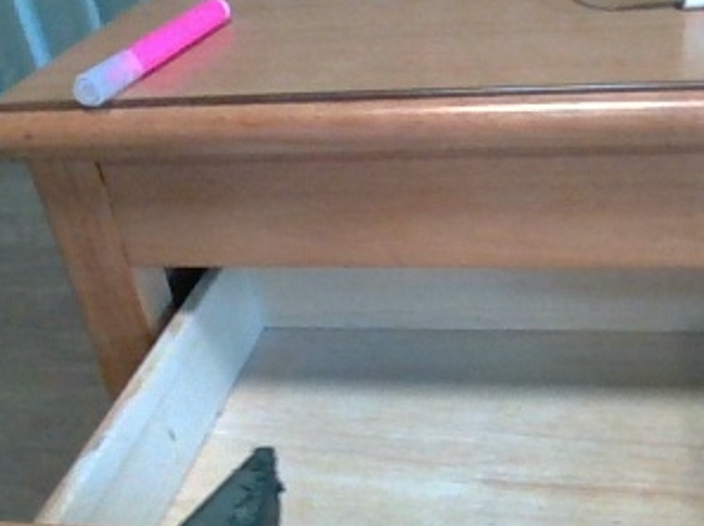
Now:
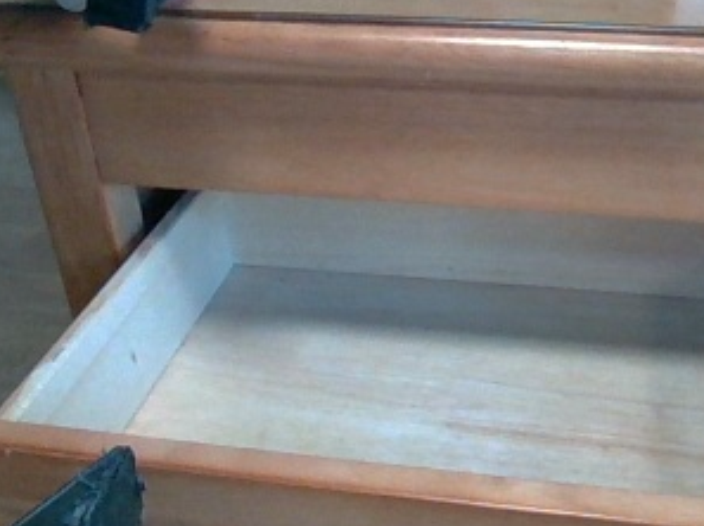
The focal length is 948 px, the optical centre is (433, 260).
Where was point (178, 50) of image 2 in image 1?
[196, 137]
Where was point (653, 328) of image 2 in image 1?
[684, 366]
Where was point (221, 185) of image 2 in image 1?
[246, 262]
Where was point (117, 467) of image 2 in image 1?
on the gripper
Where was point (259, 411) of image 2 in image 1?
[299, 479]
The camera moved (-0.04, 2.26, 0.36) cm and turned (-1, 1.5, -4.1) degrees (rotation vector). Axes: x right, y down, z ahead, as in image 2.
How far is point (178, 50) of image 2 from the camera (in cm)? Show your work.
Same point in image 1: (196, 137)
Lens distortion: small
With the camera's turn undone = (196, 137) rotated by (1, -1.5, 4.1) degrees = (179, 102)
Disparity in y = 102 - 50 = 52 px
Pixels from centre = 102 - 260 = -158 px
Depth = (focal length · move down - pixels from centre · move ahead) / disparity = (948 · 2.26 - (-158) · 0.36) / 52 = (2142.48 - (-56.88)) / 52 = 2199.36 / 52 = 42.3 cm
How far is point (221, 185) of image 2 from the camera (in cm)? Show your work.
Same point in image 1: (246, 262)
Lens distortion: small
With the camera's turn undone = (246, 262) rotated by (1, -1.5, 4.1) degrees = (221, 231)
Disparity in y = 231 - 185 = 46 px
Pixels from centre = 231 - 260 = -29 px
Depth = (focal length · move down - pixels from centre · move ahead) / disparity = (948 · 2.26 - (-29) · 0.36) / 46 = (2142.48 - (-10.44)) / 46 = 2152.92 / 46 = 46.8 cm
